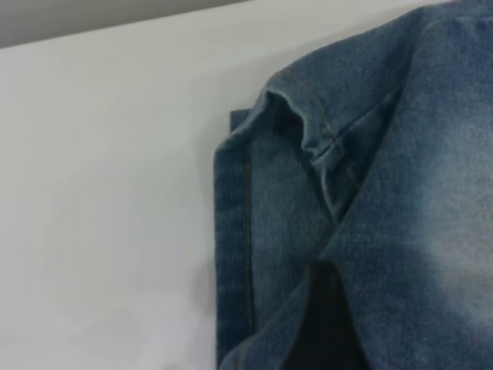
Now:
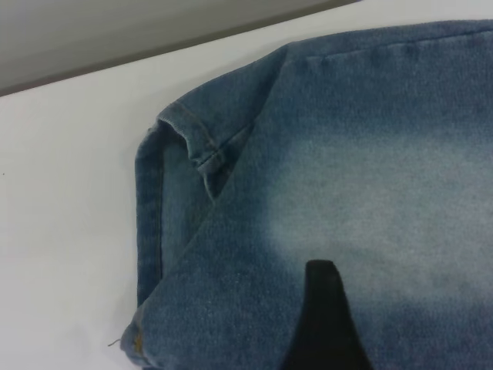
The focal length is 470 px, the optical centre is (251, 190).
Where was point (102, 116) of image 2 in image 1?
[138, 78]
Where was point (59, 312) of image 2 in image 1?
[67, 325]
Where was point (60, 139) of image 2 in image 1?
[83, 102]
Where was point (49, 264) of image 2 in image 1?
[58, 261]
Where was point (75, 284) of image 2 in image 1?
[91, 288]
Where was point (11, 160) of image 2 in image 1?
[19, 125]
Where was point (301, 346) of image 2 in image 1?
on the gripper
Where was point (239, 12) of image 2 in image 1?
out of view
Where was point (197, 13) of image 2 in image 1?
out of view
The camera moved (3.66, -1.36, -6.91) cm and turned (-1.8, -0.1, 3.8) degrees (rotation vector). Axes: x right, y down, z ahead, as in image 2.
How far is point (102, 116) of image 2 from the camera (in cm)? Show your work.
In image 1: (138, 78)
Lens distortion: small
Without the rotation = (138, 78) rotated by (1.8, 0.1, -3.8) degrees = (130, 70)
Shift in y = 70 − 116 = -46 px
Pixels from centre = 70 − 190 = -120 px
Depth = (focal length × move down − pixels from centre × move ahead) / shift = (470 × (-1.36) − (-120) × (-6.91)) / (-46) = (-639.2 − 829.2) / (-46) = -1468.4 / (-46) = 31.9 cm
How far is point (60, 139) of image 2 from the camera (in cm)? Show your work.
In image 1: (83, 102)
Lens distortion: small
Without the rotation = (83, 102) rotated by (1.8, 0.1, -3.8) degrees = (77, 98)
Shift in y = 98 − 139 = -41 px
Pixels from centre = 98 − 190 = -92 px
Depth = (focal length × move down − pixels from centre × move ahead) / shift = (470 × (-1.36) − (-92) × (-6.91)) / (-41) = (-639.2 − 635.72) / (-41) = -1274.92 / (-41) = 31.1 cm
